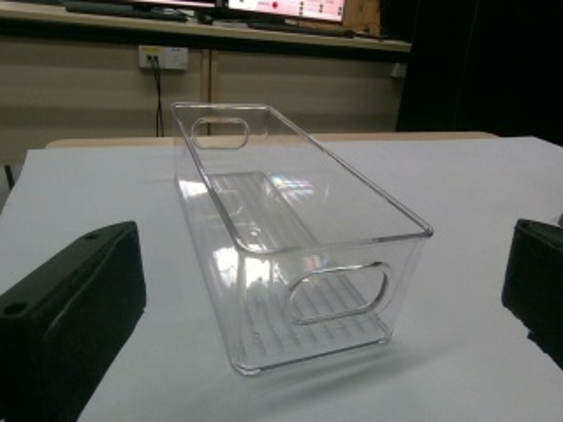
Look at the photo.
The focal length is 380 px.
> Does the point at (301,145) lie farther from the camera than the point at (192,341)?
yes
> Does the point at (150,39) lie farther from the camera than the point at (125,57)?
no
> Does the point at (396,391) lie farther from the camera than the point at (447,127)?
no
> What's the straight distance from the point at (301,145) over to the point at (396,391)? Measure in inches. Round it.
8 inches
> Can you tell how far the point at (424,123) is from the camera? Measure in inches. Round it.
63 inches
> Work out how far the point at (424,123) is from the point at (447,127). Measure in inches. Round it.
4 inches
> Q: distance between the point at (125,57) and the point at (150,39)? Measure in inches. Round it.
16 inches
